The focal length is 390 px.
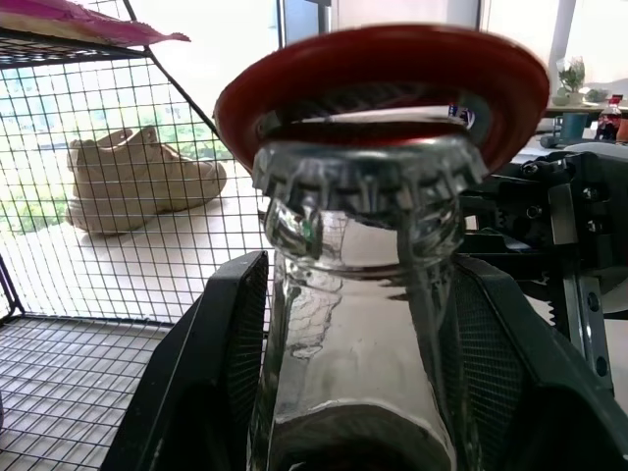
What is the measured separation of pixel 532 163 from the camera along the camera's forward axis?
0.13m

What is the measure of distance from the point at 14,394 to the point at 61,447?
69 mm

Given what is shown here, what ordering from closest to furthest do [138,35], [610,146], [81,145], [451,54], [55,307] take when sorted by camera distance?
[451,54]
[610,146]
[138,35]
[55,307]
[81,145]

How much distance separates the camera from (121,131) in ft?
1.79

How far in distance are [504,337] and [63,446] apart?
0.804 feet

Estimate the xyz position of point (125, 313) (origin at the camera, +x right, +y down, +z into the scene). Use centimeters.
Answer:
(-16.4, 6.8, 33.4)

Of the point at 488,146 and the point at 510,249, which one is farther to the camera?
the point at 510,249

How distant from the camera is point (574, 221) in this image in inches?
5.01

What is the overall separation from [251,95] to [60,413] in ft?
0.86

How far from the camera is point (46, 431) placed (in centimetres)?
22.0

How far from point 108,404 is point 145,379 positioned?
220 mm

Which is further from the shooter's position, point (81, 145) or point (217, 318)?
point (81, 145)

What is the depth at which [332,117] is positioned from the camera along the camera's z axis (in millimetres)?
73

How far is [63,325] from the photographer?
32.5cm

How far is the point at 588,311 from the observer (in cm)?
12.4

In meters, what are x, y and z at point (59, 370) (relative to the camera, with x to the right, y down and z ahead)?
(-0.180, 0.096, 0.270)

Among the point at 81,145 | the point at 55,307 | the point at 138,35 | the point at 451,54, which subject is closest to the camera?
the point at 451,54

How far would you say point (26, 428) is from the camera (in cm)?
22.3

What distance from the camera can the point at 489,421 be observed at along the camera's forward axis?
0.218 ft

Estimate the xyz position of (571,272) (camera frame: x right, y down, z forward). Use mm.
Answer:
(86, 13, 129)

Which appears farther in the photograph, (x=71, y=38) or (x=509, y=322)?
(x=71, y=38)

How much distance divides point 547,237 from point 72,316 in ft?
1.18
